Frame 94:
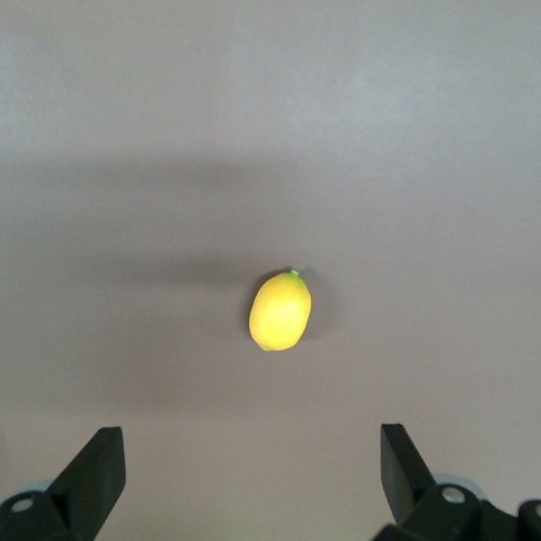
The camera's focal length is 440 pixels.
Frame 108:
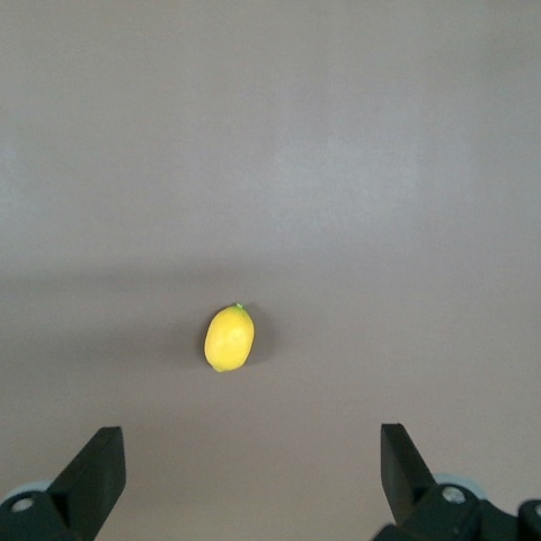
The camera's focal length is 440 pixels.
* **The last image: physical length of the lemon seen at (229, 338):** 4 in
